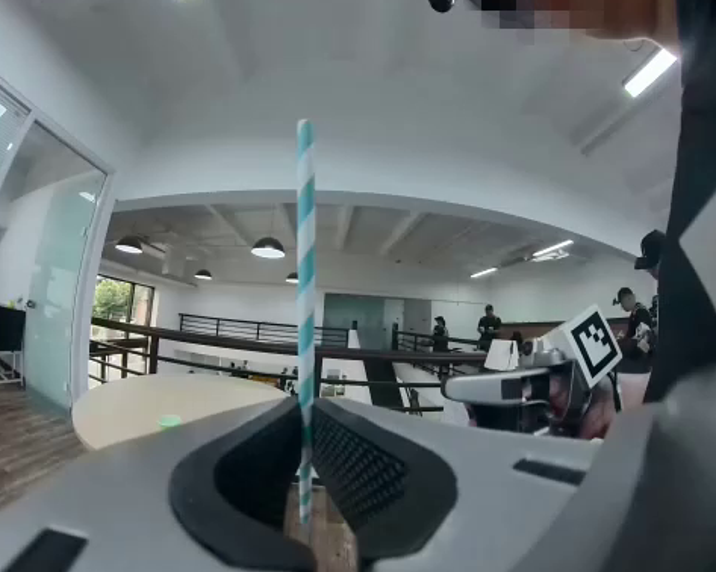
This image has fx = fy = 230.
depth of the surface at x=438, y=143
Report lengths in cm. Roughly 183.2 centimeters
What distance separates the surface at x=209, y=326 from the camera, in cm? Roughly 631.3 centimeters
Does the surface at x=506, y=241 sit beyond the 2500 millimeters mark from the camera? Yes
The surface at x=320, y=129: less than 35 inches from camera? No
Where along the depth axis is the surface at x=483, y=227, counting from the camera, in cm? Roughly 508.3 centimeters
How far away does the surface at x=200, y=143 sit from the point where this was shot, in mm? Roughly 1518 millimeters
